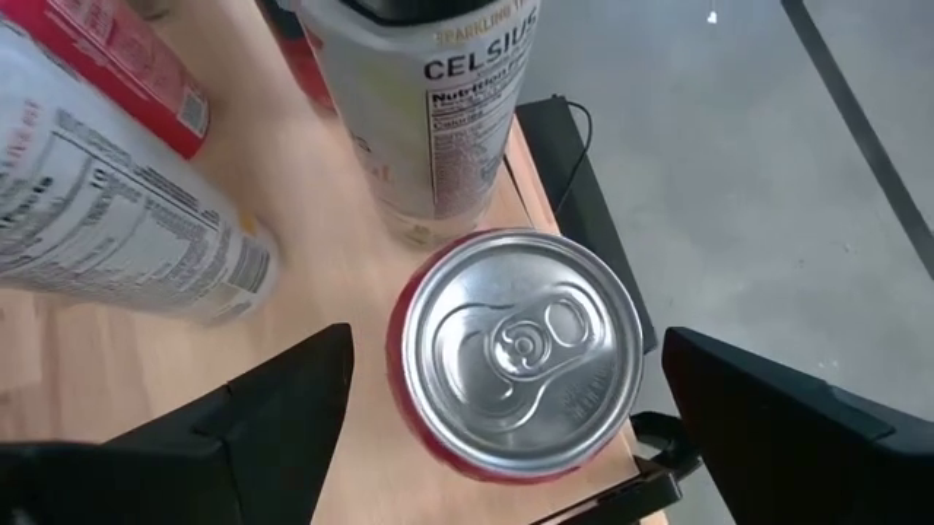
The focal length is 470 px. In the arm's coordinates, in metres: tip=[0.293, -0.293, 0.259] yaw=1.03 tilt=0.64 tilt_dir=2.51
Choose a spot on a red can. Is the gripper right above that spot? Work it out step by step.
Red can: at (518, 350)
Spot straight below the gripper: (520, 342)
Error right in the image ≈ -0.001 m
Error up in the image ≈ -0.002 m
Image right, in the arm's axes = (cos(yaw), sin(yaw)) = (cos(1.03), sin(1.03)) = (0.515, 0.857)
Image up, in the arm's axes = (-sin(yaw), cos(yaw)) = (-0.857, 0.515)
Move = error right × image right + error up × image up = -0.001 × (0.515, 0.857) + (-0.002) × (-0.857, 0.515) = (0.001, -0.002) m
Goal = tip + move = (0.293, -0.293) + (0.001, -0.002) = (0.294, -0.295) m
Length of the move = √(0.001² + (-0.002)²) = 0.002 m
Lined up (within 0.02 m)? 0.002 < 0.02, so yes
